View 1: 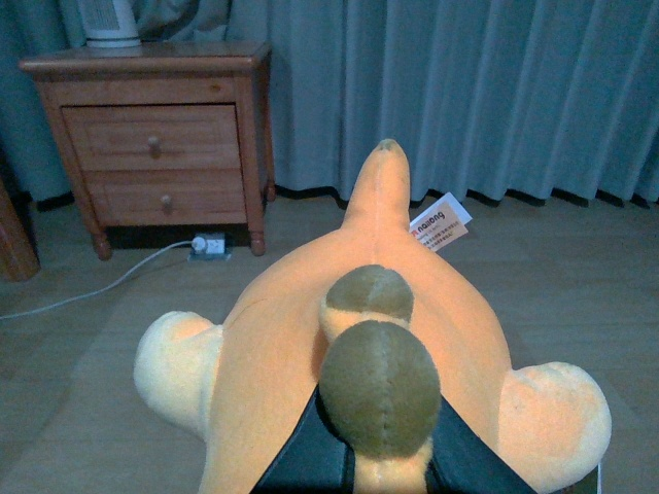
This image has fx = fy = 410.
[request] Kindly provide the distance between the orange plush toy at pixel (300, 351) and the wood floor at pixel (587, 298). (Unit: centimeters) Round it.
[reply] Estimated: 102 cm.
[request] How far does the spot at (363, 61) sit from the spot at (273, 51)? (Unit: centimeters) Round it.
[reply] That's roughly 26 cm.
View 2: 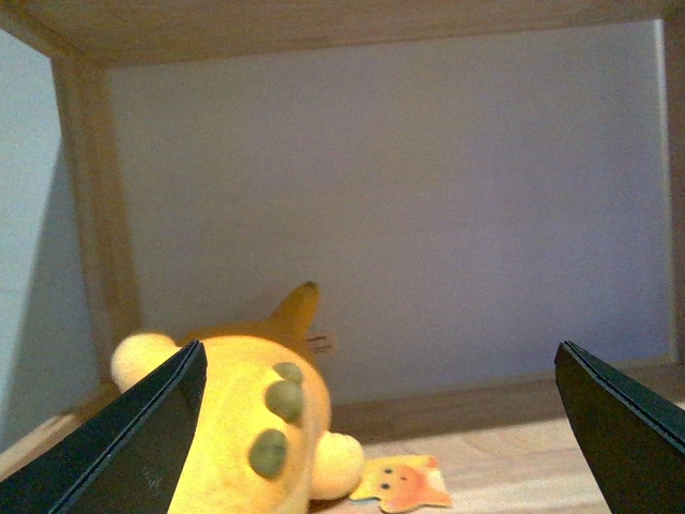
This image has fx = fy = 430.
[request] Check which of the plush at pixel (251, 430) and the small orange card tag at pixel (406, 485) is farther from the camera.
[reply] That's the small orange card tag.
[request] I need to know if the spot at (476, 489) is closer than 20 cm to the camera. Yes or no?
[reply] No
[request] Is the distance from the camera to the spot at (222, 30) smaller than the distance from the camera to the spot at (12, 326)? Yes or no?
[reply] Yes
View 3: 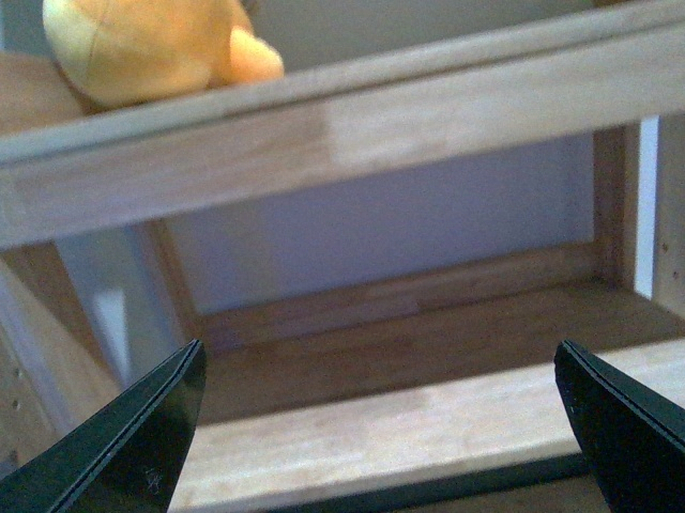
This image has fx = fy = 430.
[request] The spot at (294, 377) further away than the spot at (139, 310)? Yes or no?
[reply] No
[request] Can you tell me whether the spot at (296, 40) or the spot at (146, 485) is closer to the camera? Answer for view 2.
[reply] Should be the spot at (146, 485).
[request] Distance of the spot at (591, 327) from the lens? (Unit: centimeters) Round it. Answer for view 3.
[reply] Around 50 cm.
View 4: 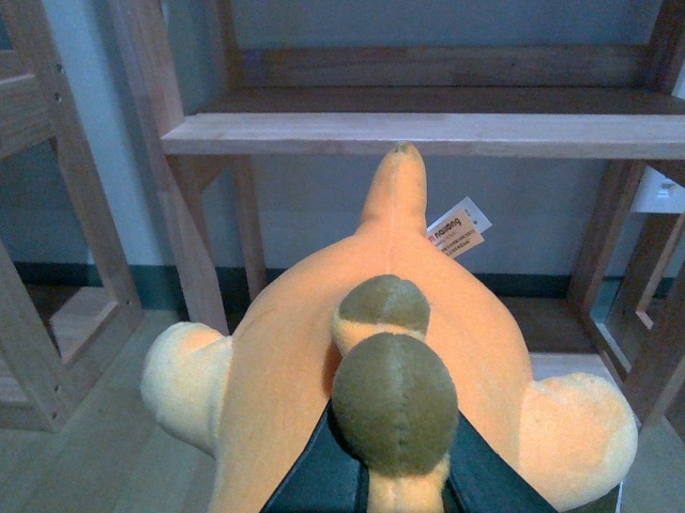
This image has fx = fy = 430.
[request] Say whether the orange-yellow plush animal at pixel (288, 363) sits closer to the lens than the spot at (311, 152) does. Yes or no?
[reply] Yes
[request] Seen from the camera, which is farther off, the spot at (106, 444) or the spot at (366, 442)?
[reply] I think the spot at (106, 444).
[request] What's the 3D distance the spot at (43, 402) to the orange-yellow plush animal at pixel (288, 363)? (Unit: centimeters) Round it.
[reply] Roughly 76 cm.
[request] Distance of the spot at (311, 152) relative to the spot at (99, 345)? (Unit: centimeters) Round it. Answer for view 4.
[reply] Best guess: 63 cm.
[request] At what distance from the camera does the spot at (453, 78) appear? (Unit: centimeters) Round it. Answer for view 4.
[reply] The camera is 64 cm from the spot at (453, 78).
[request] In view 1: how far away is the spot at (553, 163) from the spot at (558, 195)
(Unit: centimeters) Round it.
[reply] Around 12 cm, point to point.
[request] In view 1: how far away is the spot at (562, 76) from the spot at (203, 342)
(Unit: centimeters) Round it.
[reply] About 142 cm.
